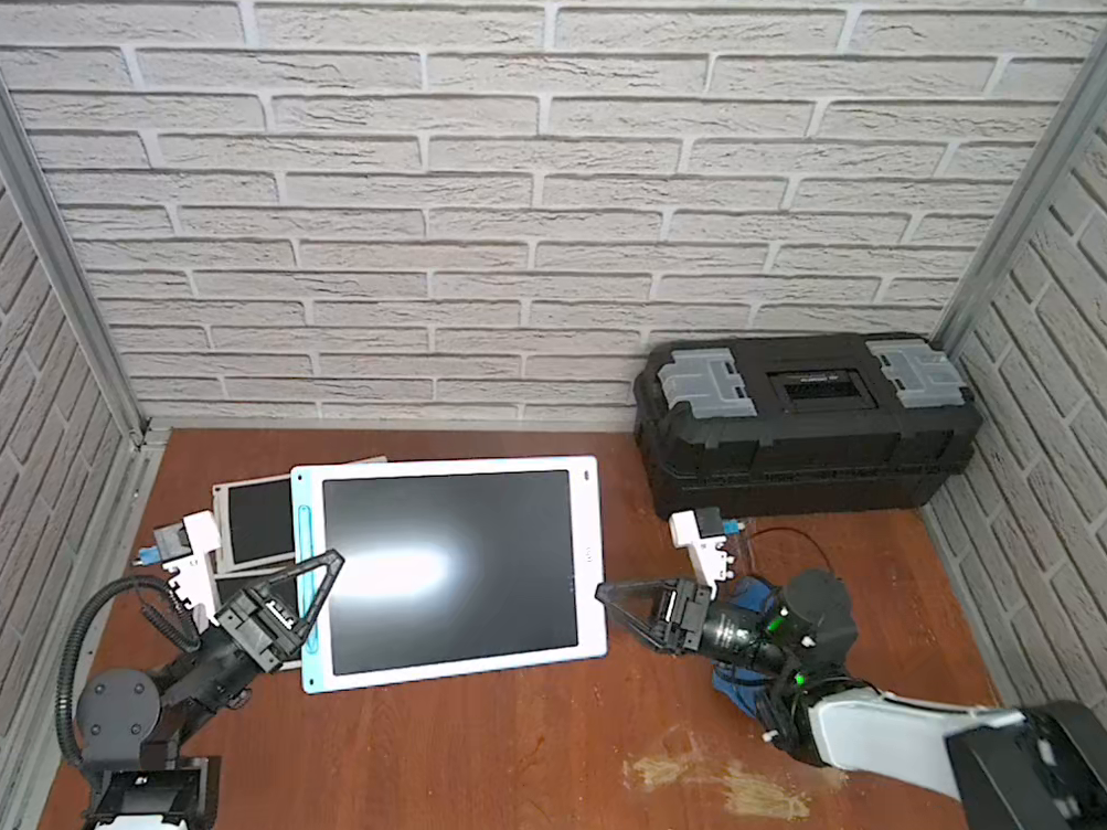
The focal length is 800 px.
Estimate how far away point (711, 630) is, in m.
0.741
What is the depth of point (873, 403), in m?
1.018
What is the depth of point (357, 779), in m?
0.898
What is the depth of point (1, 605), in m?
0.930
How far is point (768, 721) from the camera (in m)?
0.717
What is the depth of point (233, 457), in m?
1.201
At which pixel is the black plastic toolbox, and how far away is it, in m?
(727, 427), 0.994 m
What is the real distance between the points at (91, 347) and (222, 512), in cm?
29.4
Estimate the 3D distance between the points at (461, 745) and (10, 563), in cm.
57.5
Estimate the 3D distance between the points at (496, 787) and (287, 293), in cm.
69.8
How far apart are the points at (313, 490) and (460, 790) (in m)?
0.407
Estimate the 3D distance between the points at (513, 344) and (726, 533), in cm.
50.1
